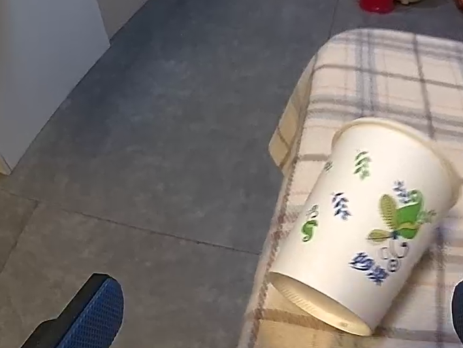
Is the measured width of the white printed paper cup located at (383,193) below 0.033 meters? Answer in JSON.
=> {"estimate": false}
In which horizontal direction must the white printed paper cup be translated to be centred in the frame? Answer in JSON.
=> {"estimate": "left"}
